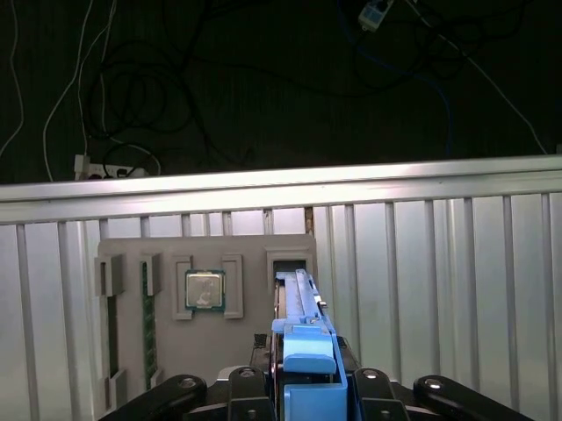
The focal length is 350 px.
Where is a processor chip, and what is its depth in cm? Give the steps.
Pixel: (204, 284)
Edge pixels: (205, 270), (205, 309)
Size in the image = 309 - 270 = 39 px
True size ≈ 3.6 cm
Depth = focal length × true size / size in the image = 350 × 3.6 / 39 = 32.3 cm
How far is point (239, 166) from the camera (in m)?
1.162
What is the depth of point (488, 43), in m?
1.188
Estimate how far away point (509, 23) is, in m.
1.186
